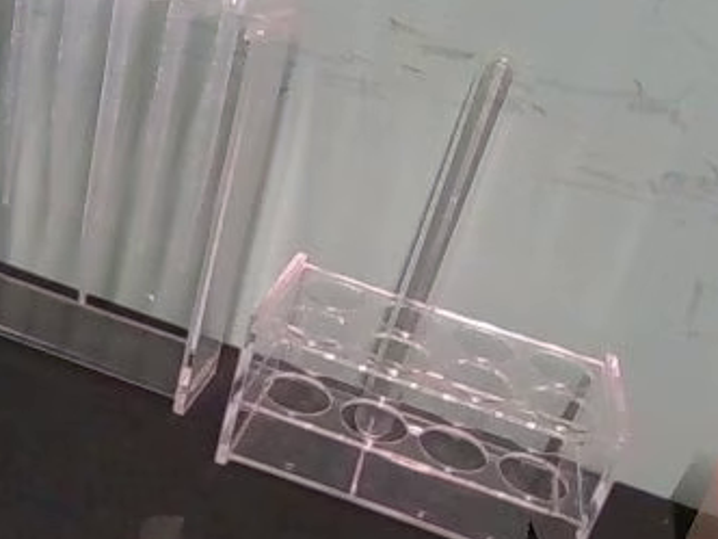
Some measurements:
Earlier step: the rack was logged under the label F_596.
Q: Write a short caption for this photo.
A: A clear plastic rack holds a glass rod or tube on a dark surface, with a taller clear stand beside it.
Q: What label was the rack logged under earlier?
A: The rack was logged under the label F_596.
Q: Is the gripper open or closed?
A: Can't tell; no gripper is clearly visible
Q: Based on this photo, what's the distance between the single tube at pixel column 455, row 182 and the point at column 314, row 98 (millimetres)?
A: Best guess: 75 mm.
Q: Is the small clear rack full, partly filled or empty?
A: The small rack is only partly filled, with most of its holes empty.
